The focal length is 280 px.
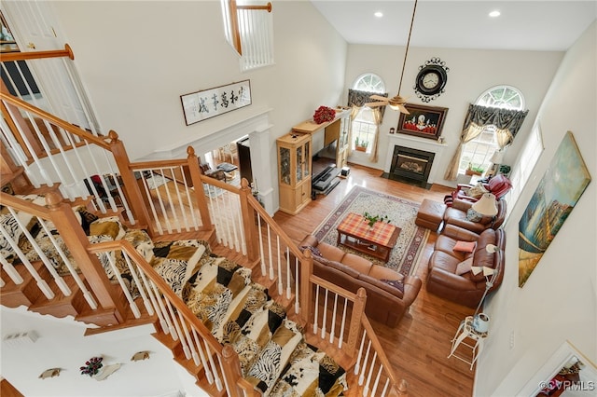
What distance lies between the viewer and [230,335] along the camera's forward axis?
8.41ft

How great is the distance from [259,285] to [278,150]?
11.8 ft

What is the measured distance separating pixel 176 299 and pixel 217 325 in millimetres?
870

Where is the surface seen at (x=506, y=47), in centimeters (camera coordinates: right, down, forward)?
(436, -317, 591)

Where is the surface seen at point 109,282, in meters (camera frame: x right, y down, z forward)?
(-1.34, 0.60, 2.00)

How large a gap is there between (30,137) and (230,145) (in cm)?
713

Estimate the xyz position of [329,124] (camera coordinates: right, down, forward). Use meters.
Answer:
(0.75, -1.79, 6.78)

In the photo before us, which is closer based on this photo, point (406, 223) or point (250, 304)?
point (250, 304)

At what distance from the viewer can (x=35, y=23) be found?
9.21 feet

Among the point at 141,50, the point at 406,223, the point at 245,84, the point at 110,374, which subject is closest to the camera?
the point at 110,374

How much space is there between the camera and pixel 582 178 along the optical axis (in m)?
2.36

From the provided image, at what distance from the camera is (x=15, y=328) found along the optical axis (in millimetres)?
2057

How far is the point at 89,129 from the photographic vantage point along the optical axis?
3076 mm

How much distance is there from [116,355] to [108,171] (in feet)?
5.90

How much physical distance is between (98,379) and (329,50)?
7131 millimetres

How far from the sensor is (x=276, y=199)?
21.6ft

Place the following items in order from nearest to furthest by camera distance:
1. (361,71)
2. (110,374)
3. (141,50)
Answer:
(110,374) < (141,50) < (361,71)

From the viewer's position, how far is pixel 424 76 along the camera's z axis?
22.9 ft

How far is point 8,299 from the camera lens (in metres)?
1.83

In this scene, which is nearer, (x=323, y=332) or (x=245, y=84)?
(x=323, y=332)

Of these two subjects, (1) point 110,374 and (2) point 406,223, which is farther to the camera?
(2) point 406,223

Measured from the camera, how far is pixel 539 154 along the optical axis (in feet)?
14.5

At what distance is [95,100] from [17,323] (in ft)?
6.85
